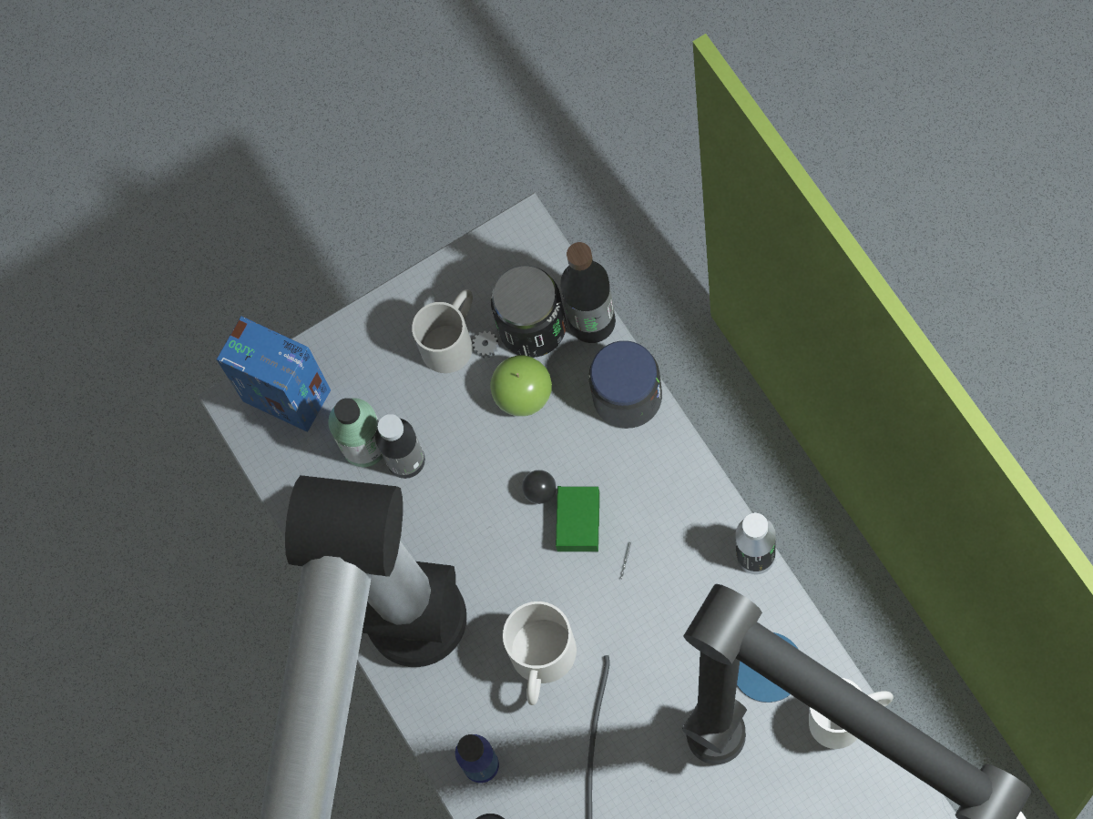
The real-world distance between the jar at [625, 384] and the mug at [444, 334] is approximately 0.28 m.
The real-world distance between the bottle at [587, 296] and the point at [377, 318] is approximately 0.32 m.
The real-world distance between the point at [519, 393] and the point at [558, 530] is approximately 0.18 m.
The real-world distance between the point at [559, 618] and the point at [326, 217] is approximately 1.38 m.
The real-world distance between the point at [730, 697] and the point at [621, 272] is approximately 1.54 m.
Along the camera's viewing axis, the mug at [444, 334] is 3.17 m out.
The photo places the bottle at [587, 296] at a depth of 3.01 m.
